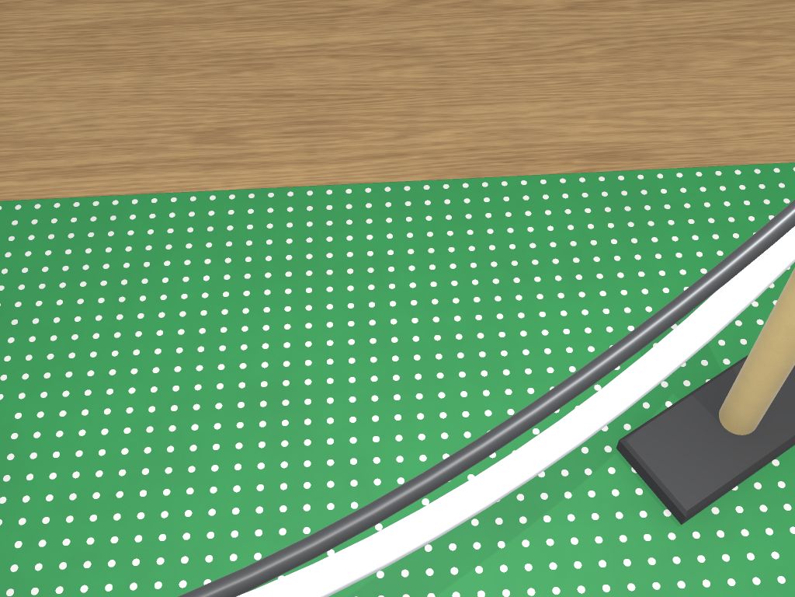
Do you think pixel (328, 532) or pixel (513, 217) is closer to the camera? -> Pixel (328, 532) sits closer.
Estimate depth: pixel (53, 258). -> That's 25.5 inches.
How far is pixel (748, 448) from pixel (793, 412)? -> roughly 1.4 inches
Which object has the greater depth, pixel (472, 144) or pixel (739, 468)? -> Pixel (472, 144) is further.
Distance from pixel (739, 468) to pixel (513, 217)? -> roughly 8.4 inches
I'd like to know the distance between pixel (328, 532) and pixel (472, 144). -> Approximately 53.1 inches.
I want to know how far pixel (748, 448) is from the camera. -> Looks like 21.6 inches.
